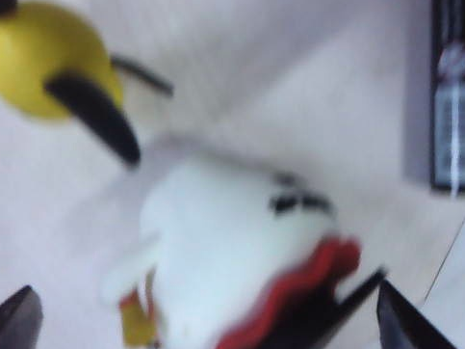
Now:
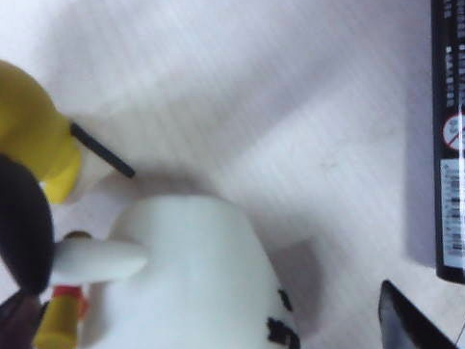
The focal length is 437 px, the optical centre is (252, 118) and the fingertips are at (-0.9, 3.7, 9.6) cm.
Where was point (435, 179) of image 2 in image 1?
[431, 106]
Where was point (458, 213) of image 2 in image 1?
[450, 134]
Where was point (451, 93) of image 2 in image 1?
[446, 26]
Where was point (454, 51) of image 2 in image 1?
out of view
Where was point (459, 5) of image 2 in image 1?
out of view
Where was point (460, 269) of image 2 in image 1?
[451, 182]
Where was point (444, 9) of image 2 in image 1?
out of view
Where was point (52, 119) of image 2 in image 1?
[99, 51]
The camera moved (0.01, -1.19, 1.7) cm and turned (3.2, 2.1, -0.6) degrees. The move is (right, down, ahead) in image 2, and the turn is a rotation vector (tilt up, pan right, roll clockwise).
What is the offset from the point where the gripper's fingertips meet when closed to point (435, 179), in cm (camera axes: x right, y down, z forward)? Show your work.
Match in image 1: (431, 106)
Lens distortion: small
Without the rotation = (431, 106) rotated by (-3.2, -2.1, 0.6) degrees = (413, 132)
Parallax in y = 132 − 179 = -47 px
Pixels from centre = 132 − 118 = 14 px
Depth = (focal length × move down − pixels from centre × move ahead) / parallax = (437 × (-1.19) − 14 × 1.7) / (-47) = (-520.03 − 23.8) / (-47) = -543.83 / (-47) = 11.6 cm
Right of the camera = (x − centre x) × depth / focal length = (435 − 252) × 11.6 / 437 = 4.9 cm
Down from the camera = (y − centre y) × depth / focal length = (179 − 118) × 11.6 / 437 = 1.6 cm
From the fingertips = (right, down, depth) − fingertips = (4.9, 1.6, 11.6) − (-0.9, 3.7, 9.6) = (5.8, -2.1, 2.0) cm
If I closed now, would that point be between the fingertips? no
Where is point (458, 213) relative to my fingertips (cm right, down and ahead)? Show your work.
Match in image 1: (450, 134)
Lens distortion: small
Without the rotation = (450, 134) rotated by (-3.2, -2.1, 0.6) degrees = (431, 160)
Parallax in y = 160 − 213 = -53 px
Pixels from centre = 160 − 118 = 42 px
Depth = (focal length × move down − pixels from centre × move ahead) / parallax = (437 × (-1.19) − 42 × 1.7) / (-53) = (-520.03 − 71.4) / (-53) = -591.43 / (-53) = 11.2 cm
Right of the camera = (x − centre x) × depth / focal length = (458 − 252) × 11.2 / 437 = 5.3 cm
Down from the camera = (y − centre y) × depth / focal length = (213 − 118) × 11.2 / 437 = 2.4 cm
From the fingertips = (right, down, depth) − fingertips = (5.3, 2.4, 11.2) − (-0.9, 3.7, 9.6) = (6.2, -1.3, 1.6) cm
If I closed now, would that point be between the fingertips? no
